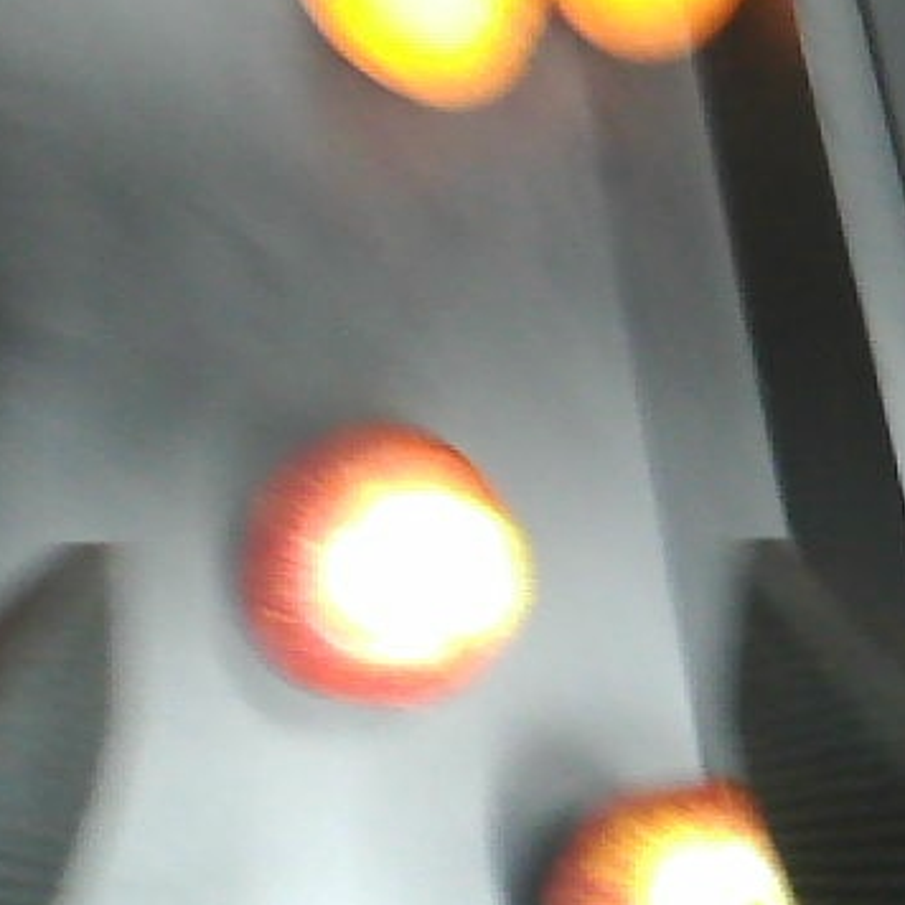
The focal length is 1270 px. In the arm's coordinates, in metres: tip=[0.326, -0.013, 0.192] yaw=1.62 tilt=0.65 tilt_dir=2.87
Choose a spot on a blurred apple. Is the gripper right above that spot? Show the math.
Blurred apple: at (385, 563)
Spot straight below the gripper: (201, 643)
Gap right in the picture ≈ 0.040 m
Gap up in the picture ≈ 0.020 m
Picture right, in the arm's axes = (cos(yaw), sin(yaw)) = (cos(1.62), sin(1.62)) = (-0.049, 0.999)
Picture up, in the arm's axes = (-sin(yaw), cos(yaw)) = (-0.999, -0.049)
Move = gap right × picture right + gap up × picture up = 0.040 × (-0.049, 0.999) + 0.020 × (-0.999, -0.049) = (-0.022, 0.039) m
Target = tip + move = (0.326, -0.013) + (-0.022, 0.039) = (0.304, 0.026) m
Length of the move = √((-0.022)² + 0.039²) = 0.045 m
Lined up (within 0.02 m)? 0.045 ≥ 0.02, so no
